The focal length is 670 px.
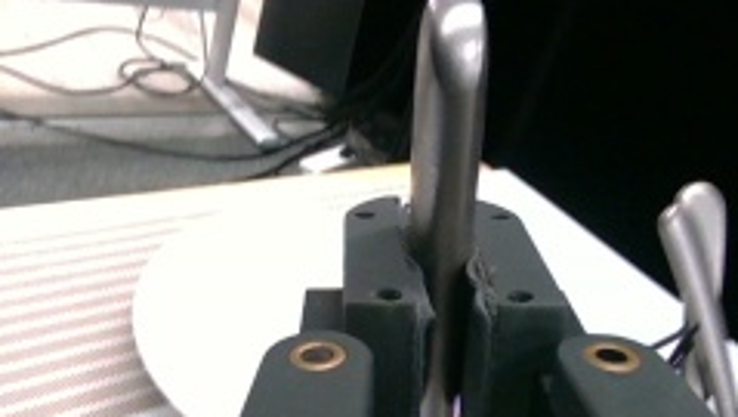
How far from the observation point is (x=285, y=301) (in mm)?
407

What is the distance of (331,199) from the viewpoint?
22.15 inches

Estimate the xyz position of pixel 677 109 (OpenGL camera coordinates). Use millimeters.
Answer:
(590, 188, -1284)

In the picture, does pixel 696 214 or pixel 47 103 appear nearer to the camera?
pixel 696 214

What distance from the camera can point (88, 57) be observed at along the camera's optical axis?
2.143 m

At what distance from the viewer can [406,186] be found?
0.616m

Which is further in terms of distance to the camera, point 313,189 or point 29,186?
point 29,186

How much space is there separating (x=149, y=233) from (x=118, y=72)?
1.840 m

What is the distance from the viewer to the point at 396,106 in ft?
6.678

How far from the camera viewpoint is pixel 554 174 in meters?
1.550

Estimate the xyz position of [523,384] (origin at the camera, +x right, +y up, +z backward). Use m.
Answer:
(0.019, -0.022, -0.081)

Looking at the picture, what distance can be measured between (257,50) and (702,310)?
2182mm

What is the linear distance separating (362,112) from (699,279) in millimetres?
1902

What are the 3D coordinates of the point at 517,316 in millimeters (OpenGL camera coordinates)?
(18, -13, -79)

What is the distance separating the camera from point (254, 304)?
393 mm

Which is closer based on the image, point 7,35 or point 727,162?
point 727,162

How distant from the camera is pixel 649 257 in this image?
4.423 feet

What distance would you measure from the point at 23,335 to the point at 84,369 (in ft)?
0.125

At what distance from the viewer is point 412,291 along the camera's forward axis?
8.3 cm

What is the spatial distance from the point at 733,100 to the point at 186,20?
5.924 feet

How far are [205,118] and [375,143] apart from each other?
521 millimetres

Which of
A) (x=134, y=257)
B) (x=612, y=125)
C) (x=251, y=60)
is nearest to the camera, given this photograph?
(x=134, y=257)

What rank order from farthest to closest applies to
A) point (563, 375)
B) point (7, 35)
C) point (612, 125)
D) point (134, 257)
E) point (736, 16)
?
point (7, 35) > point (612, 125) > point (736, 16) > point (134, 257) > point (563, 375)
